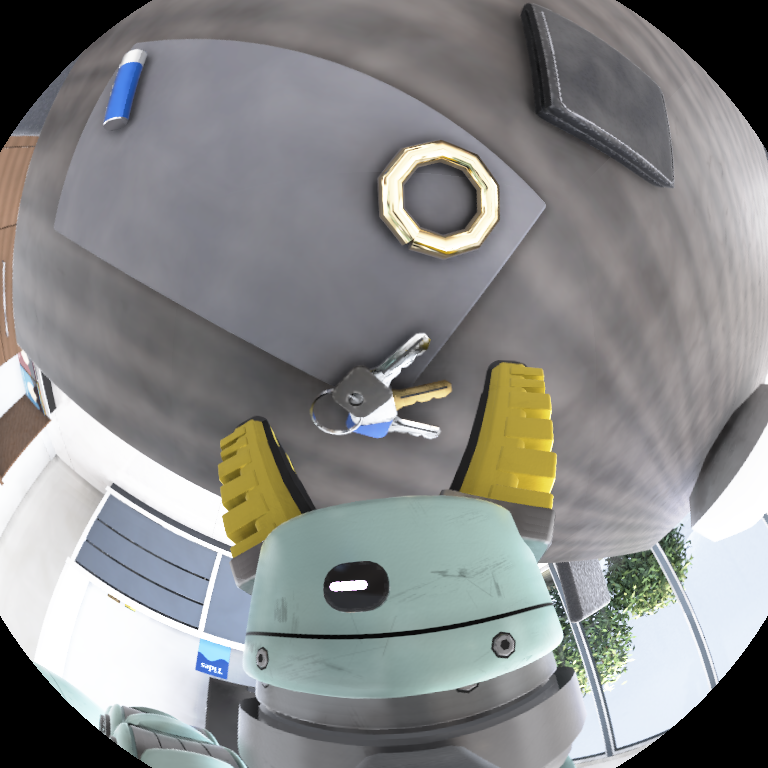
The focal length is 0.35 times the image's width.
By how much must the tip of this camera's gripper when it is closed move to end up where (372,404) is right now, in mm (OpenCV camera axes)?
(-4, -8, 8)

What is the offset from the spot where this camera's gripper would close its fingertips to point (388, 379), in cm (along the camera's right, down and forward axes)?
(0.4, -1.9, 0.2)

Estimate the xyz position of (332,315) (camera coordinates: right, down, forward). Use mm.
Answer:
(-22, -29, 109)

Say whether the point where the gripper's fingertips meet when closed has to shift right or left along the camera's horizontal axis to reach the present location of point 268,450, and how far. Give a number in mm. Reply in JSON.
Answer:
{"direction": "left", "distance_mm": 41}

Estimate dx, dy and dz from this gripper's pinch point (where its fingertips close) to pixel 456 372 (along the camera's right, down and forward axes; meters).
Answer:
(0.040, -0.023, 0.021)

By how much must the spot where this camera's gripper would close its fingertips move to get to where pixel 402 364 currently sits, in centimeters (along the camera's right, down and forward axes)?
(1.0, -2.5, -0.2)

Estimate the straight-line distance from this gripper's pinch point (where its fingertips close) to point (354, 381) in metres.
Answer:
0.021

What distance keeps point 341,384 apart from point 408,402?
0.109 ft

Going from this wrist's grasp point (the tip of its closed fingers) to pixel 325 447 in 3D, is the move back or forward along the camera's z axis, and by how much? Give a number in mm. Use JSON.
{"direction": "forward", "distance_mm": 42}

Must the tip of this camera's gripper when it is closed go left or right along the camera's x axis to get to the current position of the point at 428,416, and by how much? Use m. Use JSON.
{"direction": "right", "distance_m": 0.027}

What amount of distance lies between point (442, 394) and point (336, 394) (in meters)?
0.050

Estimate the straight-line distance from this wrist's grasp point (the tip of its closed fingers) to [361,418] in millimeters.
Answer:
16

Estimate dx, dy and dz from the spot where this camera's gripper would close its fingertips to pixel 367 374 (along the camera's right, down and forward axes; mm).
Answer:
(-5, -21, 0)

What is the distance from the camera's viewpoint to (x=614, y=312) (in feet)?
0.407

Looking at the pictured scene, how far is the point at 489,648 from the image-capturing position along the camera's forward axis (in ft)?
0.068

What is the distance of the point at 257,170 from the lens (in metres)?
0.075

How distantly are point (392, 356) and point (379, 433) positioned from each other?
46mm

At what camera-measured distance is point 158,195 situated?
2.75 inches

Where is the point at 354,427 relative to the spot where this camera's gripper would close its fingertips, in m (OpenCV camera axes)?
(-0.013, 0.005, 0.016)

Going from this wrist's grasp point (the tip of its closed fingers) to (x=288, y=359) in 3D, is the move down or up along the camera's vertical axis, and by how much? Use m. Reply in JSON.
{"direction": "up", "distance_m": 0.028}
